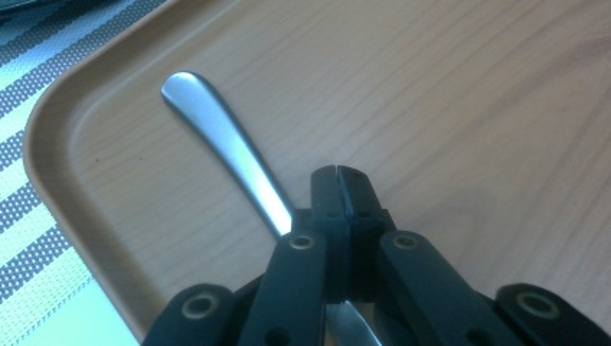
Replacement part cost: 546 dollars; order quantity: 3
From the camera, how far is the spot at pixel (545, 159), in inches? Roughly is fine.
5 inches.
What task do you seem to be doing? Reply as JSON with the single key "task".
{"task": "handling a metal utensil on a tray"}
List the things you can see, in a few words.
Wood-look tray, metal utensil, striped mat, black gripper
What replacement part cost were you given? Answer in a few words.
546 dollars
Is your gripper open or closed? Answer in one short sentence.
My gripper looks closed.
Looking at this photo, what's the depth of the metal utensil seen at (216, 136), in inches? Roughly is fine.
5 inches.
